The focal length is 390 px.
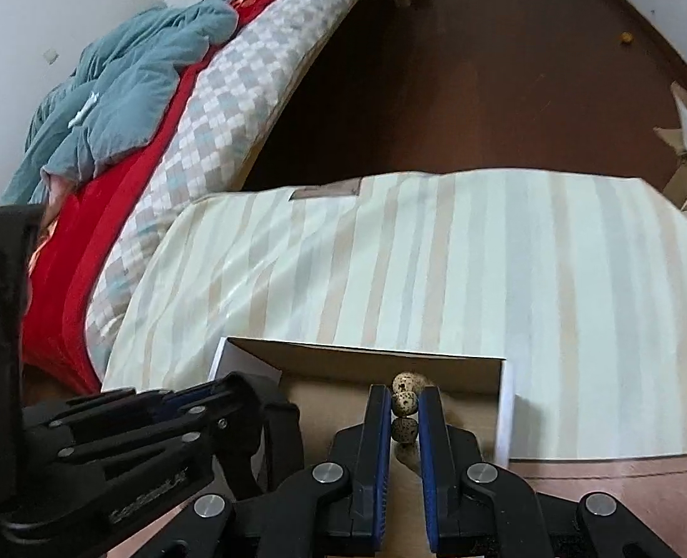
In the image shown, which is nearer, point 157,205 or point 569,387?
point 569,387

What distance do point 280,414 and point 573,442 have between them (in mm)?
170

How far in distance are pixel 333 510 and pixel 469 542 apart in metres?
0.03

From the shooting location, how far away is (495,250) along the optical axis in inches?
10.59

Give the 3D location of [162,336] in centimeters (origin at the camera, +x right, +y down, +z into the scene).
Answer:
(-19.1, 5.6, 36.9)

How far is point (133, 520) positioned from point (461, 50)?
1.57 meters

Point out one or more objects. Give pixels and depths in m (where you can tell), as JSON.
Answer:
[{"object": "speckled beige bead bracelet", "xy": [405, 406]}, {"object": "open cardboard box", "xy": [369, 353], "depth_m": 0.213}, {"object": "bed", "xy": [207, 82], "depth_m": 0.643}]

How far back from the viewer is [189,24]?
2.305 feet

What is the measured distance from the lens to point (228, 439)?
0.18m

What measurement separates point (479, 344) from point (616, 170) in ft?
2.71

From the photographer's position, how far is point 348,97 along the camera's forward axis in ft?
4.31

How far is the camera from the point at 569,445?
184mm

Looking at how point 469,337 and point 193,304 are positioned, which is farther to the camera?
point 193,304

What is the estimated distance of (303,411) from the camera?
268 millimetres

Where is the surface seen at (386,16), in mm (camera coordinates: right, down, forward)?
(165, -1379, 1673)

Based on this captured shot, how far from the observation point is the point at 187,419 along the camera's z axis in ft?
0.47

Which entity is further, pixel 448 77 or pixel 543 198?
pixel 448 77

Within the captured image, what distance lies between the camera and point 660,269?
199mm
